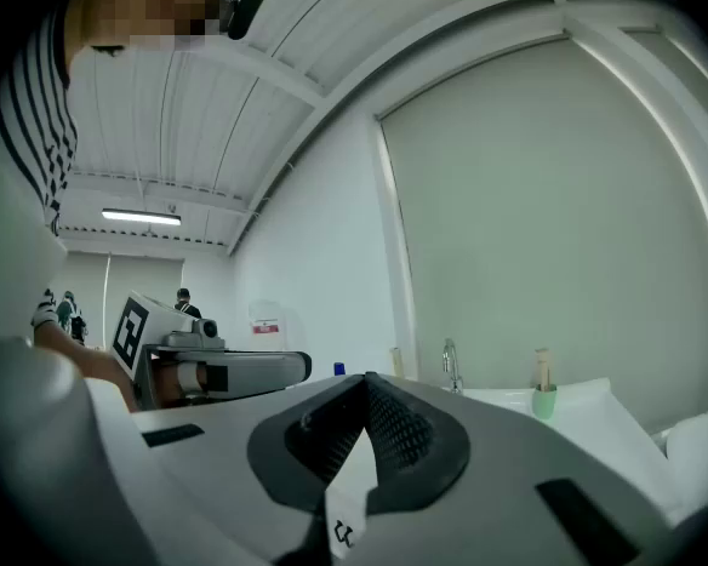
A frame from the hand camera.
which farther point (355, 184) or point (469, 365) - point (355, 184)
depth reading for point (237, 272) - 3192 millimetres
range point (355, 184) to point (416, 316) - 790 millimetres
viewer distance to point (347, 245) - 980 millimetres
